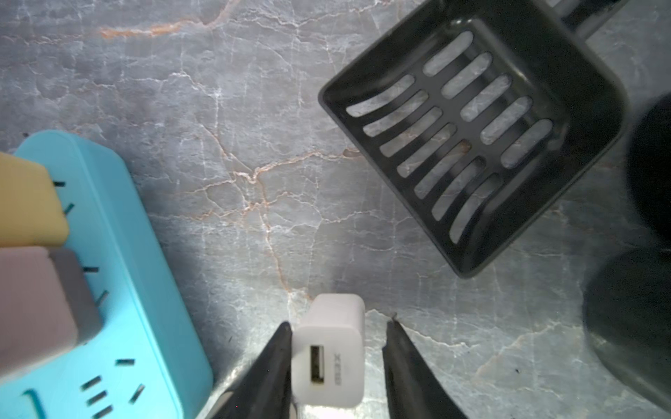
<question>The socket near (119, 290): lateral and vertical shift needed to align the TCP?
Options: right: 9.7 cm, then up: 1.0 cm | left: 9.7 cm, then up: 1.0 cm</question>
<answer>left: 9.7 cm, then up: 1.0 cm</answer>
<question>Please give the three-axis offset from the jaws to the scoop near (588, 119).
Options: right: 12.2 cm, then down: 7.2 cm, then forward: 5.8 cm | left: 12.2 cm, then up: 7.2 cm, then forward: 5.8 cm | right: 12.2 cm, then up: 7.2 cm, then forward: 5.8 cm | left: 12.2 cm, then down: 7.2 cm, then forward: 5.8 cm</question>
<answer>right: 12.2 cm, then up: 7.2 cm, then forward: 5.8 cm</answer>
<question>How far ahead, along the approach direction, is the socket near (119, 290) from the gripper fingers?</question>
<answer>1.4 cm</answer>
